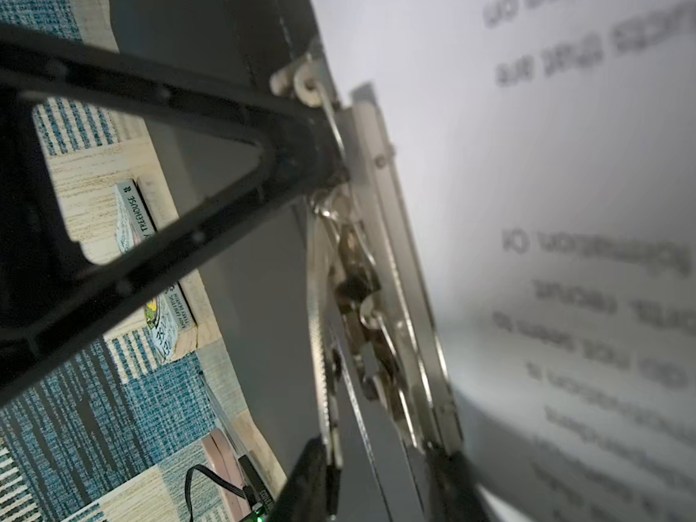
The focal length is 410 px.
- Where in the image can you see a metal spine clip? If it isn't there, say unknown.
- (383, 251)
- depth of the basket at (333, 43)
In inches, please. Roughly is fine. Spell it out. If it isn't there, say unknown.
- unknown
